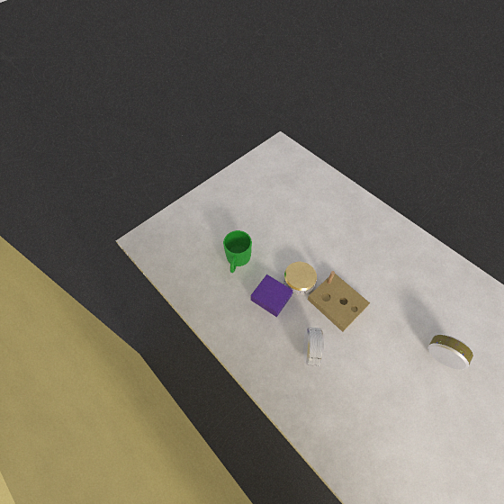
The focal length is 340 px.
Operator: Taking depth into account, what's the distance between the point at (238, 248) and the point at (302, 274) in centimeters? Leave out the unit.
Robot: 19.9
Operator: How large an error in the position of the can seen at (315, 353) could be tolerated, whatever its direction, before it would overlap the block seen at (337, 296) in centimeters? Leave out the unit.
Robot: 5.4
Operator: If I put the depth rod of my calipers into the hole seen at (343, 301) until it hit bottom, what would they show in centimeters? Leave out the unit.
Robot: 1.5
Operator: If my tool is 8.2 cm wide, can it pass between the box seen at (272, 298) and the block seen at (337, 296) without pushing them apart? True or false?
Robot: False
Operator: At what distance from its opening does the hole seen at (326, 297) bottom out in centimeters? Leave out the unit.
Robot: 0.7
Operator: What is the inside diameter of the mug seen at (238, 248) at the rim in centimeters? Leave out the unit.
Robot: 6.8
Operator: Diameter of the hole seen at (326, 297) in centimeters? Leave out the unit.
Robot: 2.4
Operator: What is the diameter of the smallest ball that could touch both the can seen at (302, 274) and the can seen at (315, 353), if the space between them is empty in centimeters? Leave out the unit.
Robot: 10.1
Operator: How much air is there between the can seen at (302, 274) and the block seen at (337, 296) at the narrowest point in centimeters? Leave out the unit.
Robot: 0.8
